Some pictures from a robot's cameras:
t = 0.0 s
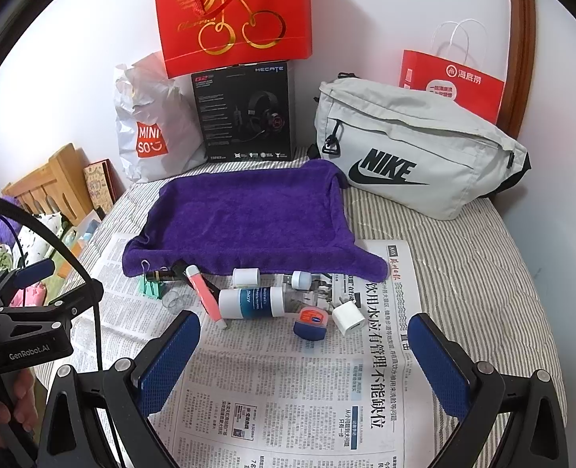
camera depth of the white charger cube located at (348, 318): 249 millimetres
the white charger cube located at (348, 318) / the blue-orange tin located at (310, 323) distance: 42 millimetres
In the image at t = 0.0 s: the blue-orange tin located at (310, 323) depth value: 253 millimetres
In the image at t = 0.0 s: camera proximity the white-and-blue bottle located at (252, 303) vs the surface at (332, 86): the white-and-blue bottle located at (252, 303)
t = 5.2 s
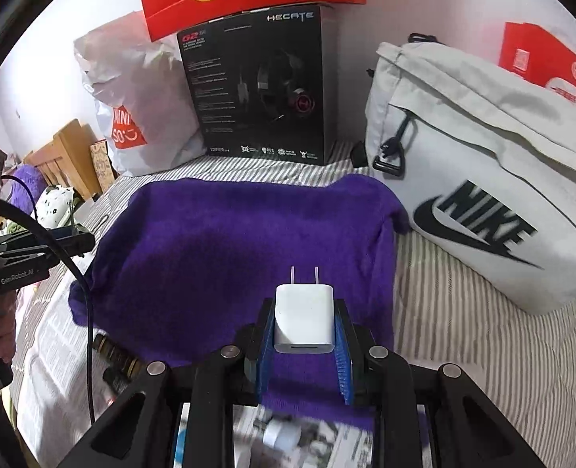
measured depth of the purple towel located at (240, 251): 255 millimetres
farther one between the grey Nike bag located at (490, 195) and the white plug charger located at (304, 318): the grey Nike bag
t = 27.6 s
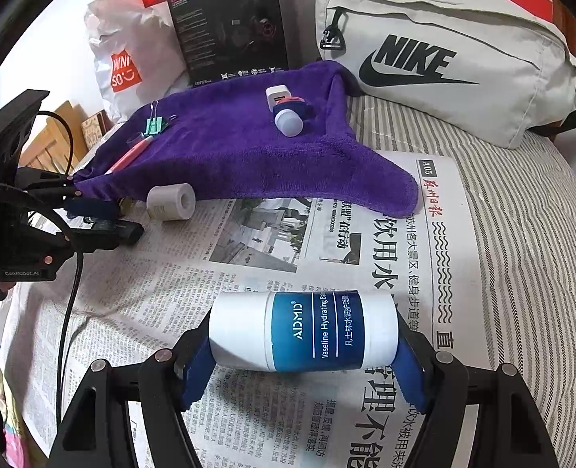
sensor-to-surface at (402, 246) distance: 136 millimetres
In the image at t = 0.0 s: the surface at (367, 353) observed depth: 233 millimetres
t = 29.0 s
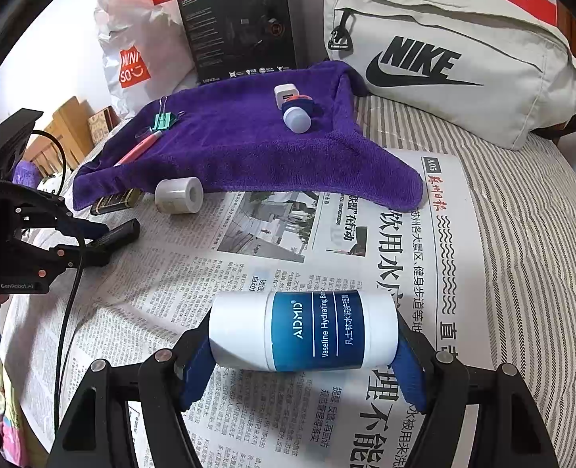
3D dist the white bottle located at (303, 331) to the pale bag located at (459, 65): 289 millimetres
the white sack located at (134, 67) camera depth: 313 millimetres
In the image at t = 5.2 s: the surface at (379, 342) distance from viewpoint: 150 millimetres
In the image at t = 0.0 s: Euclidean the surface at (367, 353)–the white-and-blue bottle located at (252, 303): 139 millimetres
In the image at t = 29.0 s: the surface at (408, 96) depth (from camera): 236 millimetres
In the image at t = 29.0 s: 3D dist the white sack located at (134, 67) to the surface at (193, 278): 449 millimetres
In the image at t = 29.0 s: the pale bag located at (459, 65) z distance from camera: 164 millimetres
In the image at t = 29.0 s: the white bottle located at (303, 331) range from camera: 84 millimetres
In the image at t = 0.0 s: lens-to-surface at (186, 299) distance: 306 millimetres
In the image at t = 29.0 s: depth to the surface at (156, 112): 334 millimetres
